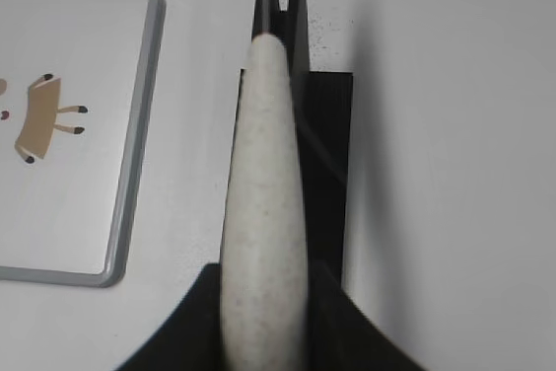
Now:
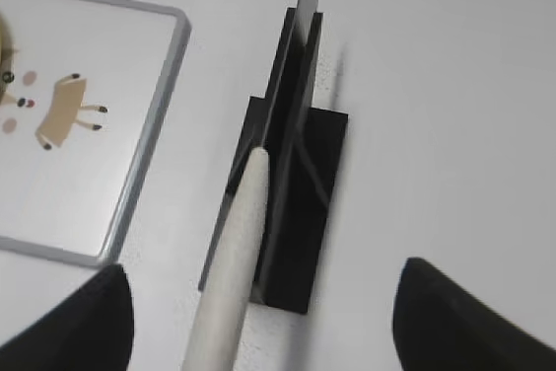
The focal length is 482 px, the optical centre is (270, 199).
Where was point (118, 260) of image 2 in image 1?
[125, 274]
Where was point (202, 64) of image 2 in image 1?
[183, 42]
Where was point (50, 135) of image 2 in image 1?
[31, 147]
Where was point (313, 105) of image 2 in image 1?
[312, 68]
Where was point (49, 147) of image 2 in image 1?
[32, 160]
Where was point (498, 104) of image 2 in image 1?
[524, 33]
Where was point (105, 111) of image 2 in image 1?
[86, 110]
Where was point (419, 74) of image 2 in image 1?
[428, 13]
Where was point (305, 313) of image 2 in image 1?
hidden
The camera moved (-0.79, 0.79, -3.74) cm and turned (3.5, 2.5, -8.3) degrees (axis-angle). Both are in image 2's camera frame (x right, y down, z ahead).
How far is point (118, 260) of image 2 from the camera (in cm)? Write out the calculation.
Same point in image 1: (125, 274)
Lens distortion: small
Without the rotation = (125, 274) rotated by (-3.5, -2.5, 8.3) degrees = (88, 282)
Disparity in x = 88 − 118 = -30 px
Pixels from centre = 88 − 270 = -182 px
Depth = (focal length × move right − pixels from centre × move ahead) / disparity = (482 × (-0.79) − (-182) × (-3.74)) / (-30) = (-380.78 − 680.68) / (-30) = -1061.46 / (-30) = 35.4 cm
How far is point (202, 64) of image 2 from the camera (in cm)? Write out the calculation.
Same point in image 1: (183, 42)
Lens distortion: small
Without the rotation = (183, 42) rotated by (-3.5, -2.5, 8.3) degrees = (184, 61)
Disparity in x = 184 − 202 = -18 px
Pixels from centre = 184 − 270 = -86 px
Depth = (focal length × move right − pixels from centre × move ahead) / disparity = (482 × (-0.79) − (-86) × (-3.74)) / (-18) = (-380.78 − 321.64) / (-18) = -702.42 / (-18) = 39.0 cm
